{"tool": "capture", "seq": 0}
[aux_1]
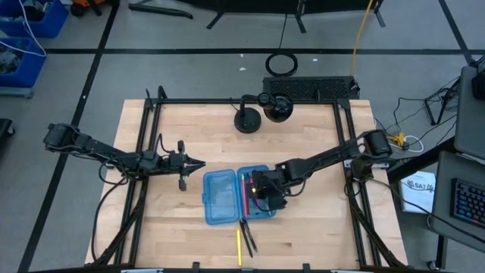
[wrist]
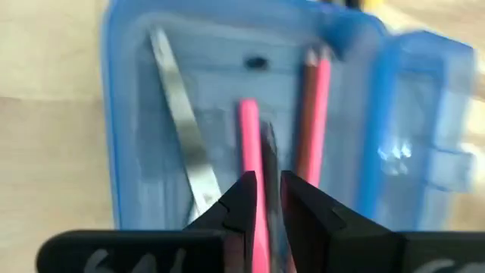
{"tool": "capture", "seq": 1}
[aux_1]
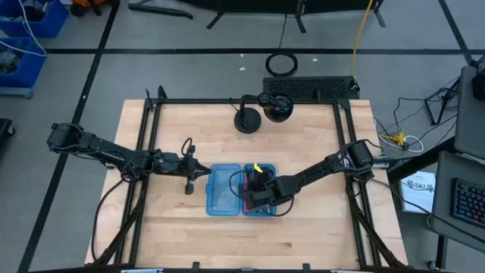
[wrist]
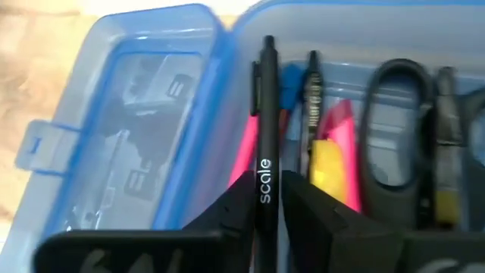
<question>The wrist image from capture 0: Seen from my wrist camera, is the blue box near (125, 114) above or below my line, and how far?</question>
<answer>To line the gripper up with the blue box near (125, 114) in its own frame, it must move 2.6 centimeters up.</answer>
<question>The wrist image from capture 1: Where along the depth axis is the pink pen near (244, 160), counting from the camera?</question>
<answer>Looking through the camera, the pink pen near (244, 160) is about 12.0 centimeters away.</answer>
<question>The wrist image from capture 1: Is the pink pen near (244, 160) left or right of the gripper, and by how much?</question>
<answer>Centering the tool tip on the pink pen near (244, 160) calls for a sideways translation of 1.1 centimeters left.</answer>
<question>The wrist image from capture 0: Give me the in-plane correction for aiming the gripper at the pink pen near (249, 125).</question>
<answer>The alignment correction needed for the pink pen near (249, 125) in the end effector's frame is 0.8 centimeters left and 1.4 centimeters up.</answer>
